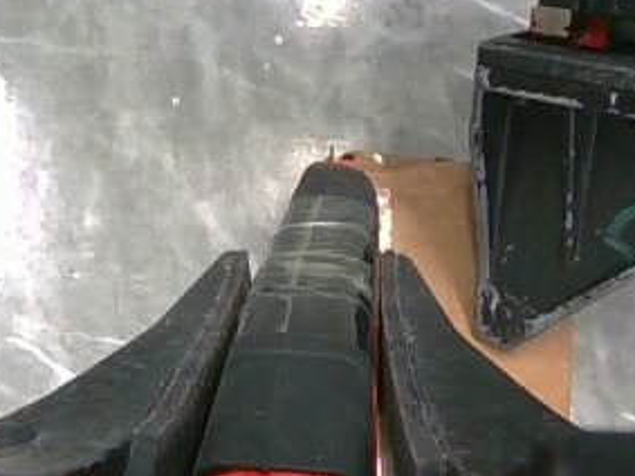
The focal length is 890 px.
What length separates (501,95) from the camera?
204mm

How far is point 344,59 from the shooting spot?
1.073ft

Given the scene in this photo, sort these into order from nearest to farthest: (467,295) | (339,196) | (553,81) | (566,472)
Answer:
(566,472) → (339,196) → (553,81) → (467,295)

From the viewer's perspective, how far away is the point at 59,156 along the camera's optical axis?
0.308 metres

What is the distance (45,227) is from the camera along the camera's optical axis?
11.99 inches

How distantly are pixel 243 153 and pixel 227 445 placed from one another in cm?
23.4

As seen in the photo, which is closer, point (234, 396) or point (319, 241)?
point (234, 396)

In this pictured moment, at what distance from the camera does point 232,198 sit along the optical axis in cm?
31.5

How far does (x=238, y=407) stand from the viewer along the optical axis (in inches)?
3.73

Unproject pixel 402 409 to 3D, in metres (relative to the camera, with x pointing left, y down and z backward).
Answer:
(-0.008, 0.016, -0.085)

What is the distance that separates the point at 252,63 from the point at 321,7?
35 millimetres

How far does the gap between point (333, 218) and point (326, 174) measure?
0.030 metres

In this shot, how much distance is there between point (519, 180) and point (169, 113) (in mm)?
145

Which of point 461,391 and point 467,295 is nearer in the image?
point 461,391

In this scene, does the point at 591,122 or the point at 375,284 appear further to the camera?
the point at 591,122

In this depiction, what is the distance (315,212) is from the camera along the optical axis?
149mm

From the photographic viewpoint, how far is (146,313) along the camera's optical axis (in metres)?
0.307

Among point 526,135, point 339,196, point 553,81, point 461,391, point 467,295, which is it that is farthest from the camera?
point 467,295

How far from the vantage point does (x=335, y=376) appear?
10.0cm

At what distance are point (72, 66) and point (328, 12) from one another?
9.6cm

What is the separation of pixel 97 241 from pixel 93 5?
0.280 feet

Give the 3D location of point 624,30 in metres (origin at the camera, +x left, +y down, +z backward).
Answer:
(-0.074, -0.050, -0.205)

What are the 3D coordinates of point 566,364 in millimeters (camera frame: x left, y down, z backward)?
(-70, 35, -248)
